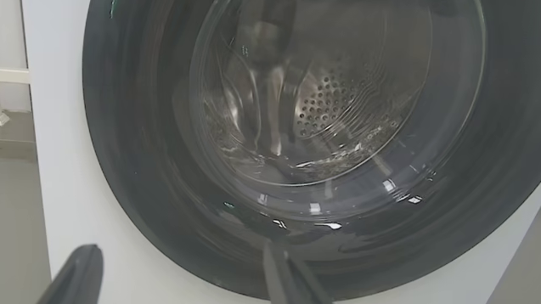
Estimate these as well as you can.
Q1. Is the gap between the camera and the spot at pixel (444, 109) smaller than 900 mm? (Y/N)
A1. Y

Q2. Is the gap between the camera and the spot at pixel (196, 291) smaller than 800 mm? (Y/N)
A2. Y

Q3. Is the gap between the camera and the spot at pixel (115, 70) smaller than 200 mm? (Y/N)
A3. N

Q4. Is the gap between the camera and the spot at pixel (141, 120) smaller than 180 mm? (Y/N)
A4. N

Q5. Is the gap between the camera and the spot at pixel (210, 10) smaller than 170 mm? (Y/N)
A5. N

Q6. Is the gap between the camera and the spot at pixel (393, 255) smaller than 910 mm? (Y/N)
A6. Y

